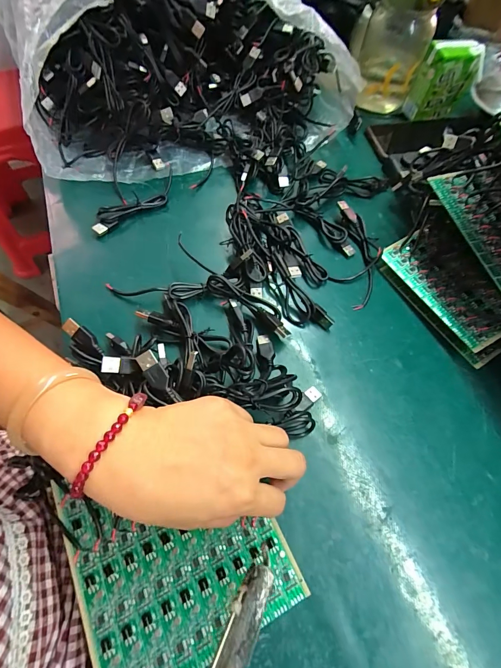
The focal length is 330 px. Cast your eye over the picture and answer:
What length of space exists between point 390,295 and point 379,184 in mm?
169

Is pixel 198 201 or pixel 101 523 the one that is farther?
pixel 198 201

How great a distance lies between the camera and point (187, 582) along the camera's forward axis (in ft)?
0.77

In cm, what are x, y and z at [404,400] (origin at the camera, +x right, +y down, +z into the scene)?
(14.2, 6.1, 30.9)

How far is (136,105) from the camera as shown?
41.1 centimetres

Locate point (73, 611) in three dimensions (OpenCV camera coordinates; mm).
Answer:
(-150, 235, 282)

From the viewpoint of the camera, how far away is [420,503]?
0.27m

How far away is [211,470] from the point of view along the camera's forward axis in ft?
0.63

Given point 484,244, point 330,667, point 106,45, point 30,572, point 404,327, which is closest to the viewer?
point 330,667

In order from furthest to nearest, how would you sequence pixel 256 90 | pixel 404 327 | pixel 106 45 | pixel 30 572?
pixel 256 90 > pixel 106 45 > pixel 404 327 > pixel 30 572

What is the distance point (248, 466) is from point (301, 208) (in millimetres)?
320

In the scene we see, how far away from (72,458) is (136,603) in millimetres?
125

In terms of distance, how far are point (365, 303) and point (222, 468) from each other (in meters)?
0.24

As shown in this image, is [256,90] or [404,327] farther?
[256,90]

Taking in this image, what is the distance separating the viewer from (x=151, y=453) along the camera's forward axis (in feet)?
0.62

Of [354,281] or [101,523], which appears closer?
[101,523]

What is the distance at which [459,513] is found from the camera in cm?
26.9

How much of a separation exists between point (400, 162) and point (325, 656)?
1.708ft

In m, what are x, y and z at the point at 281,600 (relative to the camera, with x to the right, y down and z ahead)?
(0.022, 0.187, 0.234)

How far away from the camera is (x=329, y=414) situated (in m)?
0.30

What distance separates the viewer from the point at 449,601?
9.51 inches

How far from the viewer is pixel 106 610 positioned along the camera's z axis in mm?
224

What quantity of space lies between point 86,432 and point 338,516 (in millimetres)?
200
